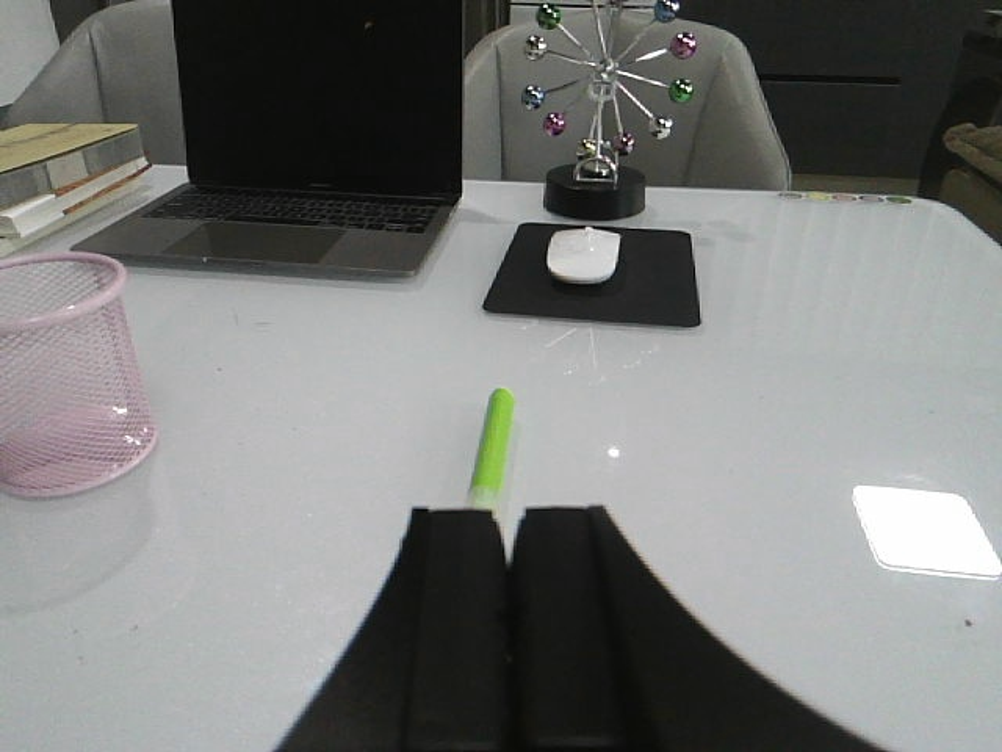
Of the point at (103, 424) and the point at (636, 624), the point at (636, 624) is higher.
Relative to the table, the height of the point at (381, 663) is 186 millimetres.
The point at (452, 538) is 181 millimetres above the table.
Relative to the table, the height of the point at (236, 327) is 0 millimetres.
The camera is 254 millimetres above the table.
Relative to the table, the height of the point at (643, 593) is 185 millimetres.
